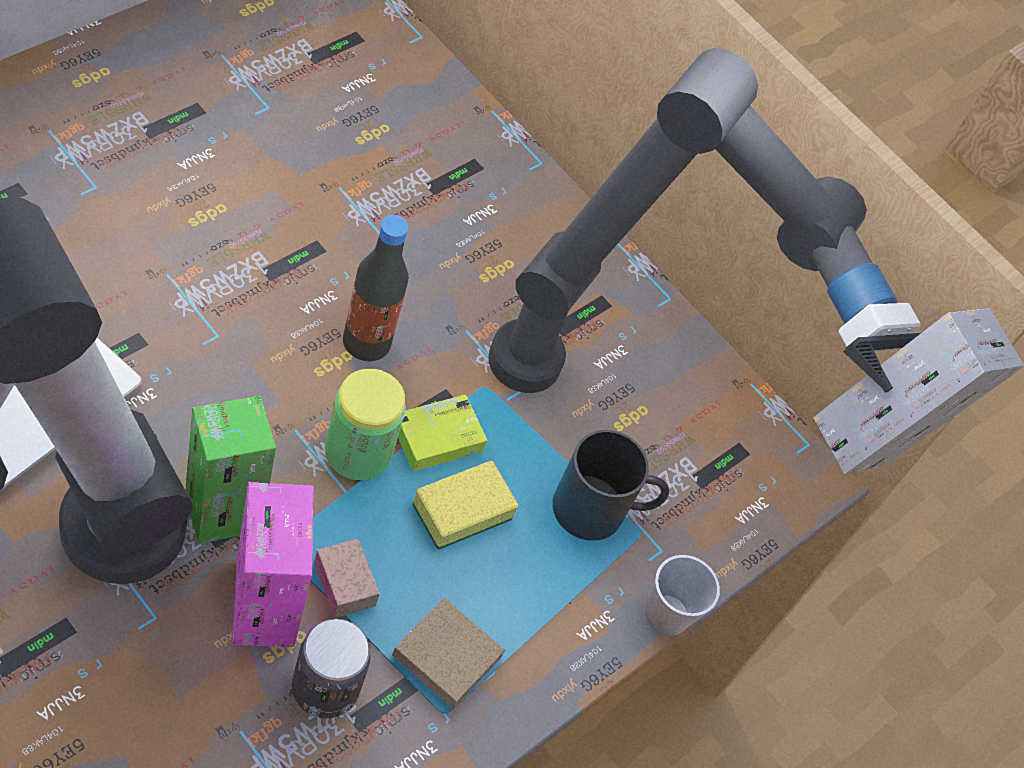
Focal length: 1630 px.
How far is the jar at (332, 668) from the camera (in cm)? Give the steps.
True size ~ 7.1 cm
Edges: (298, 657), (364, 679)
Size in pixels = sqrt((364 - 298)**2 + (679 - 657)**2) = 70 px
Distance from the camera = focal length * true size / size in pixels = 1630 * 7.1 / 70 = 165.3 cm
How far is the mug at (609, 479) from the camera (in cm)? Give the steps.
True size ~ 12.8 cm
Edges: (556, 518), (644, 455)
Size in pixels = sqrt((644 - 556)**2 + (518 - 455)**2) = 108 px
Distance from the camera = focal length * true size / size in pixels = 1630 * 12.8 / 108 = 193.2 cm
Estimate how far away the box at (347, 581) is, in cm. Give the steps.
True size ~ 7.6 cm
Edges: (334, 545), (358, 610)
Size in pixels = sqrt((358 - 334)**2 + (610 - 545)**2) = 69 px
Distance from the camera = focal length * true size / size in pixels = 1630 * 7.6 / 69 = 179.5 cm
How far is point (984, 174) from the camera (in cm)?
340.2
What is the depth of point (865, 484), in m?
2.102
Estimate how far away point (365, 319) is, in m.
1.904
